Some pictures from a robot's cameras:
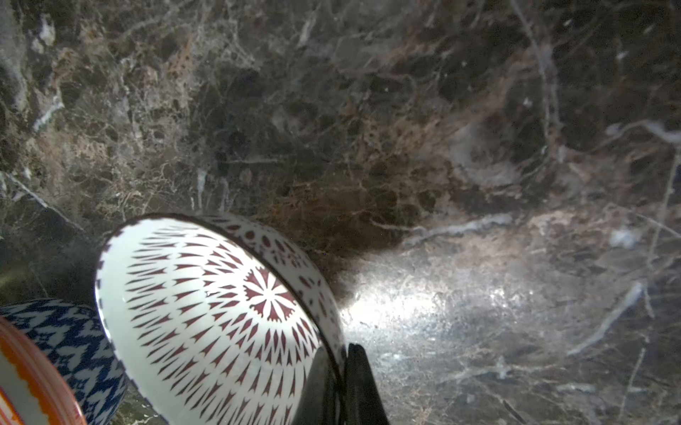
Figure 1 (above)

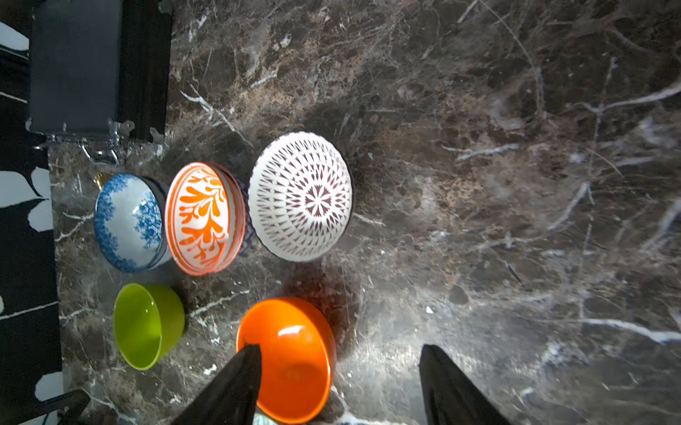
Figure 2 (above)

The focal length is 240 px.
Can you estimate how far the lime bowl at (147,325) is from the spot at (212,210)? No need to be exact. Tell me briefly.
Best guess: 0.23 metres.
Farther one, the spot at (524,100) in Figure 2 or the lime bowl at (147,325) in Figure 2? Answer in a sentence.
The farther one is the lime bowl at (147,325) in Figure 2.
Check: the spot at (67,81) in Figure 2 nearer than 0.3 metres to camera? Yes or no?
no
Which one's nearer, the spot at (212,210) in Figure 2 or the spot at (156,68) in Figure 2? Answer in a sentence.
The spot at (212,210) in Figure 2 is nearer the lens.
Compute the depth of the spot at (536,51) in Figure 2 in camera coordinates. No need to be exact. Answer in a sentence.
I'd estimate 0.20 metres.
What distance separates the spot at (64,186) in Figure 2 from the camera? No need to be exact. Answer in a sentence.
The spot at (64,186) in Figure 2 sits about 0.52 metres away.
